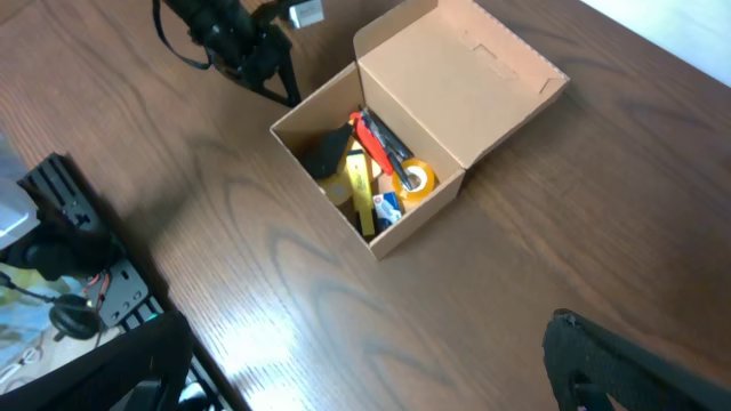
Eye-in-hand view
Quick sanity check: the spot at pixel (632, 105) more than 0.3 m out from the camera? (yes/no)
Yes
which one is more distant the spot at pixel (241, 194) or the spot at pixel (423, 49)
The spot at pixel (241, 194)
When you look at this photo, can you tell me which of the two, the spot at pixel (115, 250) or the spot at pixel (215, 23), is positioned farther away from the camera that took it?
The spot at pixel (115, 250)
Quick sanity check: the spot at pixel (433, 180) more than 1 m out from the camera? (yes/no)
No
